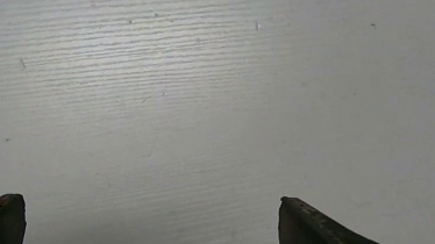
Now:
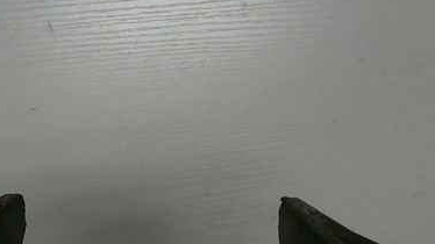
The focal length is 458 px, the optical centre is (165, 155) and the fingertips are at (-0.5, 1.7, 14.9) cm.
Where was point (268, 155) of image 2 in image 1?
[226, 174]
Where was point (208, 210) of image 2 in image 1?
[175, 228]
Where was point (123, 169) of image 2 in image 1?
[93, 192]
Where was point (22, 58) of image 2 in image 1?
out of view
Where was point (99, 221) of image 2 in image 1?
[71, 243]
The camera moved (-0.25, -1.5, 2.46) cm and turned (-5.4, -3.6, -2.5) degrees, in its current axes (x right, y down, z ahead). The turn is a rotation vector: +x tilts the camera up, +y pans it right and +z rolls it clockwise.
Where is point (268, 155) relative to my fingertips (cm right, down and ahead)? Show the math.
Match in image 1: (226, 174)
Lens distortion: small
With the camera's turn undone = (226, 174) rotated by (5.4, 3.6, 2.5) degrees = (256, 134)
Parallax in y = 134 - 155 = -21 px
Pixels from centre = 134 - 155 = -21 px
Depth = (focal length * move down - pixels from centre * move ahead) / parallax = (458 * (-1.5) - (-21) * 2.46) / (-21) = (-687 - (-51.66)) / (-21) = -635.34 / (-21) = 30.3 cm
Right of the camera = (x - centre x) * depth / focal length = (268 - 165) * 30.3 / 458 = 6.8 cm
Down from the camera = (y - centre y) * depth / focal length = (155 - 155) * 30.3 / 458 = 0.0 cm
Offset = (right, down, depth) - fingertips = (6.8, 0.0, 30.3) - (-0.5, 1.7, 14.9) = (7.3, -1.7, 15.4) cm
Would the fingertips close on that exact spot? no
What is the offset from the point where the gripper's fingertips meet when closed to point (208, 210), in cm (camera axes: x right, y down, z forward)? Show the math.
Match in image 1: (175, 228)
Lens distortion: small
With the camera's turn undone = (175, 228) rotated by (5.4, 3.6, 2.5) degrees = (201, 185)
Parallax in y = 185 - 210 = -25 px
Pixels from centre = 185 - 155 = 30 px
Depth = (focal length * move down - pixels from centre * move ahead) / parallax = (458 * (-1.5) - 30 * 2.46) / (-25) = (-687 - 73.8) / (-25) = -760.8 / (-25) = 30.4 cm
Right of the camera = (x - centre x) * depth / focal length = (208 - 165) * 30.4 / 458 = 2.9 cm
Down from the camera = (y - centre y) * depth / focal length = (210 - 155) * 30.4 / 458 = 3.7 cm
Offset = (right, down, depth) - fingertips = (2.9, 3.7, 30.4) - (-0.5, 1.7, 14.9) = (3.4, 2.0, 15.5) cm
Would the fingertips close on that exact spot? no
